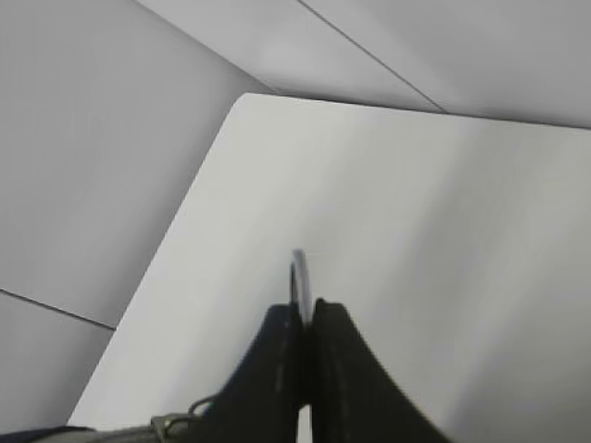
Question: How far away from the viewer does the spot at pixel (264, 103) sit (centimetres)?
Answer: The spot at pixel (264, 103) sits about 69.7 centimetres away.

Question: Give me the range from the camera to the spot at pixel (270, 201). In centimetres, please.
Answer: Depth: 57.4 centimetres.

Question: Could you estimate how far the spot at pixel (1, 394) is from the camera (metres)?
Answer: 0.830 metres.

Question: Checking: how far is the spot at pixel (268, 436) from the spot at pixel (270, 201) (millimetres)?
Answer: It comes to 500 millimetres.

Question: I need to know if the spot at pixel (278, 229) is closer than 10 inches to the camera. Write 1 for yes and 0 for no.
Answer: 0

